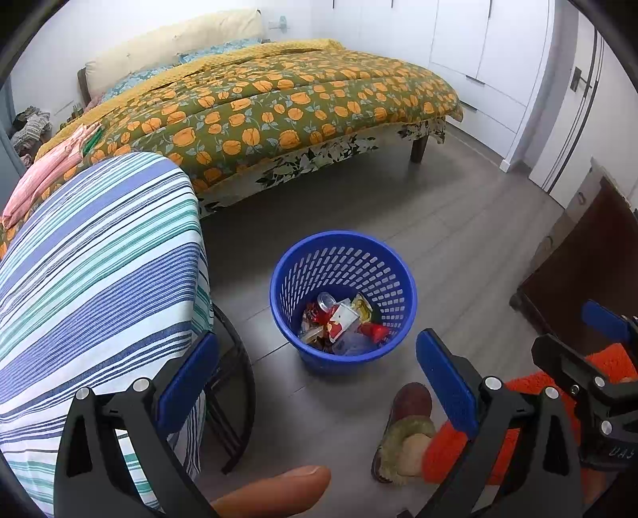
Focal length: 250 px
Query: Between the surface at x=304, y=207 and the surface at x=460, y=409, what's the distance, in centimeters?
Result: approx. 86.4 centimeters
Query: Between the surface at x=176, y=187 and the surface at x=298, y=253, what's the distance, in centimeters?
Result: approx. 26.5 centimeters
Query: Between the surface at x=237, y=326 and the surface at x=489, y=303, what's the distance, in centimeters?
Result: approx. 79.6 centimeters
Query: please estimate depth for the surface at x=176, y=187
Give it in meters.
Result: approx. 0.238 meters
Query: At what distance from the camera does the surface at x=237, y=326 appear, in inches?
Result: approx. 24.5 inches
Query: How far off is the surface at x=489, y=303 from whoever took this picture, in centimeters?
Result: approx. 67.2 centimeters
